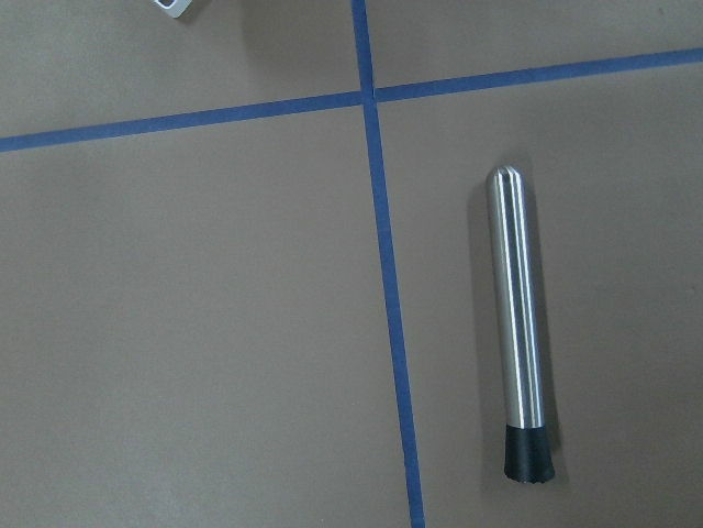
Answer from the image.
| sensor-to-spot at pixel [99, 83] distance | 362 mm |
| distance the spot at pixel [433, 455] to the spot at pixel [412, 448] | 16 mm |
| the spot at pixel [288, 420] observed depth | 365 mm |
| camera range to the spot at pixel [107, 235] | 366 mm |
| the spot at pixel [361, 295] camera distance | 360 mm |
